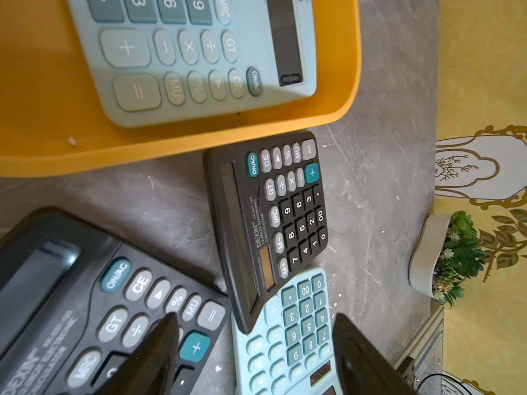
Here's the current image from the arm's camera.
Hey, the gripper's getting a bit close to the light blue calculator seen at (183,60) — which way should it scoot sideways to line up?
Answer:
left
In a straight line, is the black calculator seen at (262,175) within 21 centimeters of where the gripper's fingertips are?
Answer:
yes
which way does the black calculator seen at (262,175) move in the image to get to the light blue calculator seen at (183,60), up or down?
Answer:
up
